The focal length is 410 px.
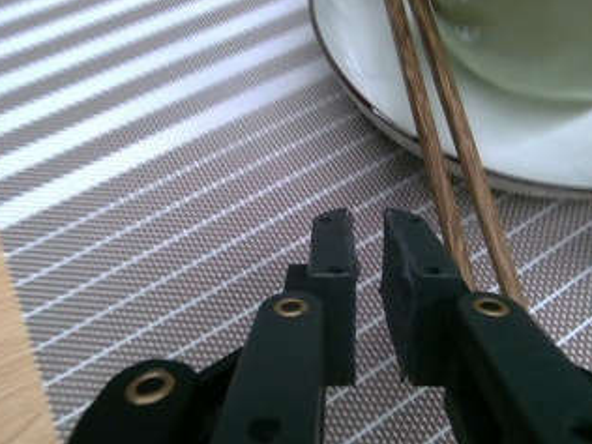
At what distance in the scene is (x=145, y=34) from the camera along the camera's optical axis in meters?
0.200

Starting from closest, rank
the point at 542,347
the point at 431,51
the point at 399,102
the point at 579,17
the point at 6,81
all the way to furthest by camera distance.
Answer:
the point at 542,347 → the point at 579,17 → the point at 431,51 → the point at 399,102 → the point at 6,81

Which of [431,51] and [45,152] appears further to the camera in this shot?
[45,152]

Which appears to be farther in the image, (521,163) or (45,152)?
(45,152)

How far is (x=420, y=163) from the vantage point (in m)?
0.159

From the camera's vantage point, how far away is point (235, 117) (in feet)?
0.575

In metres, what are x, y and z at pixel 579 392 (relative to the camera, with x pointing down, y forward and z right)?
(0.022, 0.050, 0.037)

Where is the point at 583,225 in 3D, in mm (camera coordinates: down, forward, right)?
(1, 143, 107)

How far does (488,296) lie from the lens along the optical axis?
70 mm

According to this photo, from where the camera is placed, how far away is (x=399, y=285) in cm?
8.5

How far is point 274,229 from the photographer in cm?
15.2

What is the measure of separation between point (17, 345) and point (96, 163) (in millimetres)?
72

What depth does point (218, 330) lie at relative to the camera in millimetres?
138

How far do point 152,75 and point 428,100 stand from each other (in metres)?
0.133

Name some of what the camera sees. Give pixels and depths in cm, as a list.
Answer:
- brown wooden chopsticks (429,141): 10.2 cm
- white round plate (531,148): 15.0 cm

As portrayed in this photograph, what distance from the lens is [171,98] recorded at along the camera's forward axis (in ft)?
0.598

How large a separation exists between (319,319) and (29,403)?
0.388ft

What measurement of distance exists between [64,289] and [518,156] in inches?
6.81
